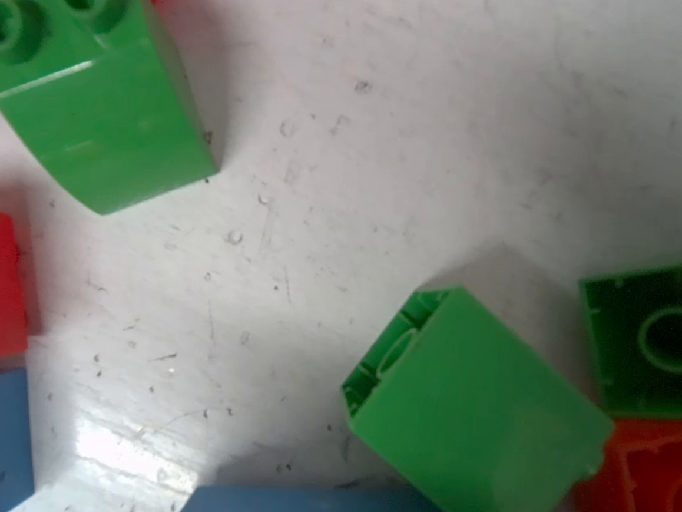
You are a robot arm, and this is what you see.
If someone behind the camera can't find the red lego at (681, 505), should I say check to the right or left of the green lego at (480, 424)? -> Right
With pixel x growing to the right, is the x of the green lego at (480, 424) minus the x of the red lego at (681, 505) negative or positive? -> Negative
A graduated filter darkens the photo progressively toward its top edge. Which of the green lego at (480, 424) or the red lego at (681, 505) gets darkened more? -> The green lego
